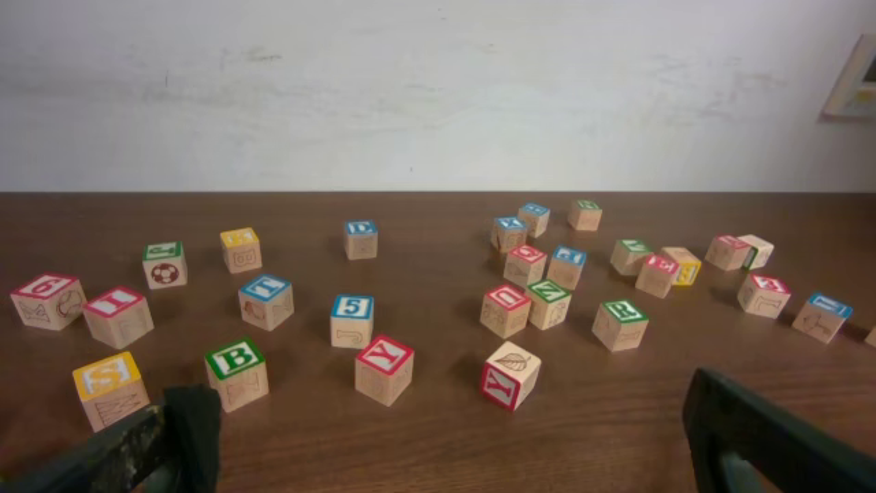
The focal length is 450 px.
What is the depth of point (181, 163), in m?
0.551
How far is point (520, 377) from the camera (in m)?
0.303
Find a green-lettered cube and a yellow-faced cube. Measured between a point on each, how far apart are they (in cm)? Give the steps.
Green-lettered cube: at (236, 362), depth: about 29.0 cm
Yellow-faced cube: at (241, 247), depth: about 41.9 cm
Gap across the image: about 9.2 cm
Depth gap = 41.9 - 29.0 = 12.9 cm
Total distance = sqrt(gap across the image^2 + depth gap^2) = sqrt(9.2^2 + 12.9^2) = 15.8 cm
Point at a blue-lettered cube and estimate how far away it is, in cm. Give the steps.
Pixel: (266, 295)
Opposite edges: (264, 274), (268, 330)
Size in pixels = sqrt((268 - 264)^2 + (330 - 274)^2) = 56 px
True size: about 4.7 cm
Distance = focal length * true size / size in pixels = 450 * 4.7 / 56 = 37.8 cm
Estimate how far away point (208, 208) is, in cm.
53.5
